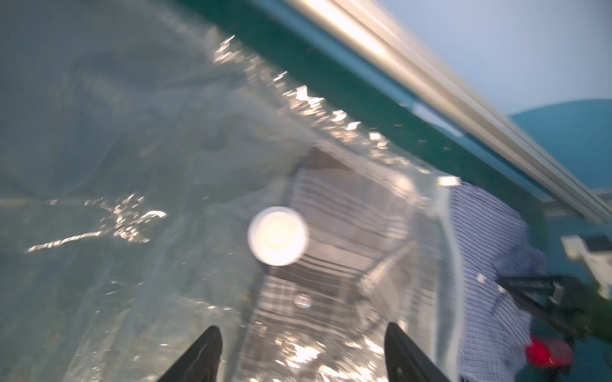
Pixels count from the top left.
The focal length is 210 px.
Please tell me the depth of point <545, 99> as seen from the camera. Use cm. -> I'd estimate 32.0 cm.
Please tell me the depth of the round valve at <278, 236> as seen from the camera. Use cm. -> I'd estimate 22.0 cm.
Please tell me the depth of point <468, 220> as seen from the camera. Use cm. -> I'd estimate 36.6 cm.
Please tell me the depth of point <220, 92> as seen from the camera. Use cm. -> I'd estimate 21.7 cm.
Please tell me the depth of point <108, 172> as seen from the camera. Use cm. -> I'd estimate 17.0 cm.
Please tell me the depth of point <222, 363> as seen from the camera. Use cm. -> I'd estimate 18.7 cm.
